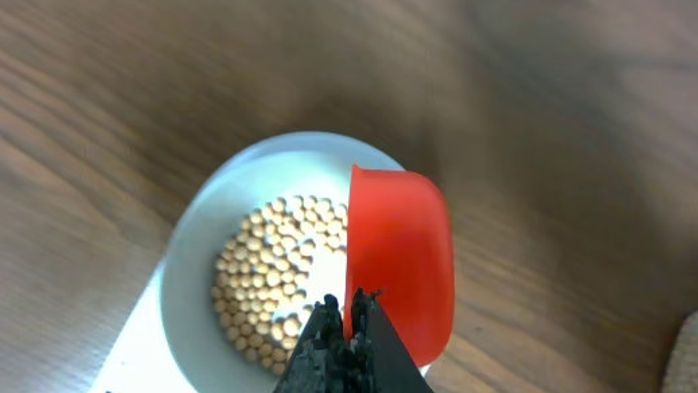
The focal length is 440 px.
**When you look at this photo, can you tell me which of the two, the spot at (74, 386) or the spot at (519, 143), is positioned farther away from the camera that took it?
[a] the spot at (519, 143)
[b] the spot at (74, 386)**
[a] the spot at (519, 143)

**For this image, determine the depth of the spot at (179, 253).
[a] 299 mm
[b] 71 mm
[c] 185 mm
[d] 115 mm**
[c] 185 mm

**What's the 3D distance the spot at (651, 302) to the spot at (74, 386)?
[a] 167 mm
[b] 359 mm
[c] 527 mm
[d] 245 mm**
[b] 359 mm

